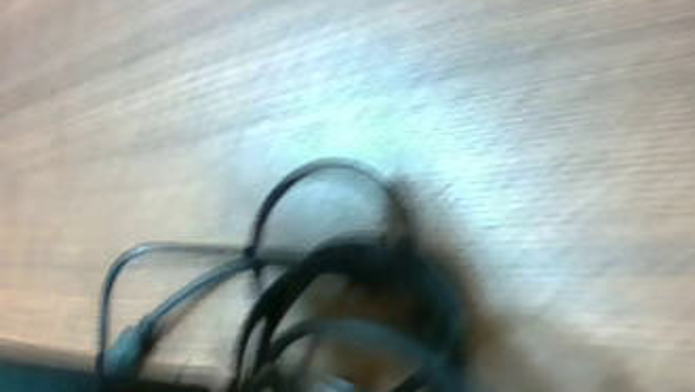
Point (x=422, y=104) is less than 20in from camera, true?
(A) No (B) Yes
(B)
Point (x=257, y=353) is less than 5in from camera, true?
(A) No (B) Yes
(A)
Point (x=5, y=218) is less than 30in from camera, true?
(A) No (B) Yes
(B)
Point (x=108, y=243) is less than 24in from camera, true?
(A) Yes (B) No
(A)
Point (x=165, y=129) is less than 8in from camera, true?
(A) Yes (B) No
(B)
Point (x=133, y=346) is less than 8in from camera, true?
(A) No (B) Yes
(A)
